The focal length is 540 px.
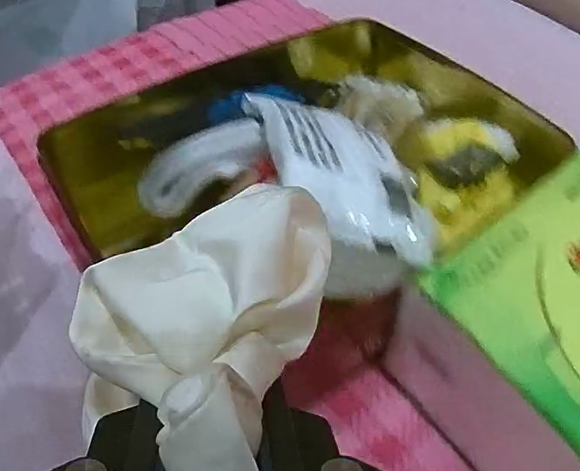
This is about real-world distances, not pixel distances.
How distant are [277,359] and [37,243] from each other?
0.682 ft

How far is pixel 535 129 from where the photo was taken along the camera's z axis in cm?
27.9

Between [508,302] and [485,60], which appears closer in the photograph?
[508,302]

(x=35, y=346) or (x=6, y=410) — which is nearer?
(x=6, y=410)

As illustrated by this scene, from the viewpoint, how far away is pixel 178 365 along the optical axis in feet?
0.319

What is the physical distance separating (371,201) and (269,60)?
0.161 m

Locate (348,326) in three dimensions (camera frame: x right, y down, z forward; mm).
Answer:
(21, 31, 184)

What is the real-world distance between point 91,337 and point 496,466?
0.153 m

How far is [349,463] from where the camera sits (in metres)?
0.081

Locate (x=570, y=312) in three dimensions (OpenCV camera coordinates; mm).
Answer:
(97, 26, 165)

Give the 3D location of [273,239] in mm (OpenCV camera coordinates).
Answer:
(-4, 1, 114)

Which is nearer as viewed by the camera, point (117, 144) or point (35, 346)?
point (35, 346)

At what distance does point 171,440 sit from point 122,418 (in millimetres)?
14

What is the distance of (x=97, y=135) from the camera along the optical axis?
10.69 inches

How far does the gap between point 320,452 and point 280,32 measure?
40.4 cm

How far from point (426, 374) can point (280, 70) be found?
0.211 metres

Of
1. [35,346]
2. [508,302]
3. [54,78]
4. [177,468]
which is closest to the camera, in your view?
[177,468]

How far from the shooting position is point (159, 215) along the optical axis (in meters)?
0.252

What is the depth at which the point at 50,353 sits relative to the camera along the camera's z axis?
0.721ft

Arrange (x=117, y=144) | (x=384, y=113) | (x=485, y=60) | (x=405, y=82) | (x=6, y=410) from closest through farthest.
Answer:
(x=6, y=410), (x=117, y=144), (x=384, y=113), (x=405, y=82), (x=485, y=60)

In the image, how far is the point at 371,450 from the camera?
19.7 cm

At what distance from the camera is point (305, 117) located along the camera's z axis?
228mm

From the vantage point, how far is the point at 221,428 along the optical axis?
0.083 metres
